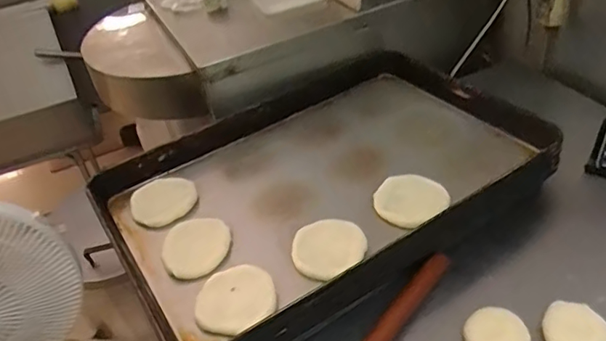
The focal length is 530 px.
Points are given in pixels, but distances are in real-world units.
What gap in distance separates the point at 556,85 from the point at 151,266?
2.582ft

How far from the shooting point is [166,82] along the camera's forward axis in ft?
3.04

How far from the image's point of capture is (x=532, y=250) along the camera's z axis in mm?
721

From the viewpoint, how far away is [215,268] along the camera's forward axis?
691 millimetres

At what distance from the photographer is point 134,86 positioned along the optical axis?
3.135 feet

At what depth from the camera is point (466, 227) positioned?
700 millimetres

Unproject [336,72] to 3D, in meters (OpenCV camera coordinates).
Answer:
(0.062, -0.184, 1.004)

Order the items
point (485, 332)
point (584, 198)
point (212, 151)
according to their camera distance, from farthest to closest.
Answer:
point (212, 151) > point (584, 198) > point (485, 332)

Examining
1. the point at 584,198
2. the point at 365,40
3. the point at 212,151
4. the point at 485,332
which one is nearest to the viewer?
the point at 485,332

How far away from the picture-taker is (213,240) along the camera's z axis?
2.341ft

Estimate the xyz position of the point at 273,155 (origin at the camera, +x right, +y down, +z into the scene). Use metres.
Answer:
(-0.049, -0.025, 0.888)

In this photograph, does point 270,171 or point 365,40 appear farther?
point 365,40

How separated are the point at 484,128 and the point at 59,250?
26.56 inches

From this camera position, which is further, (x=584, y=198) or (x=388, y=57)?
(x=388, y=57)

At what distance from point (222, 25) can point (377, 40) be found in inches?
12.18

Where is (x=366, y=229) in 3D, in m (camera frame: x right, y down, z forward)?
(0.086, 0.080, 0.721)

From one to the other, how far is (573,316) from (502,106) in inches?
13.41

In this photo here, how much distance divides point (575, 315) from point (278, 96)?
1.898 ft

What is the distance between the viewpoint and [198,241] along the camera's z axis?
28.39 inches

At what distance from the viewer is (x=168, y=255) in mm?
715

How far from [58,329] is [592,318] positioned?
30.14 inches

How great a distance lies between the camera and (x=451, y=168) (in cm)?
79.6
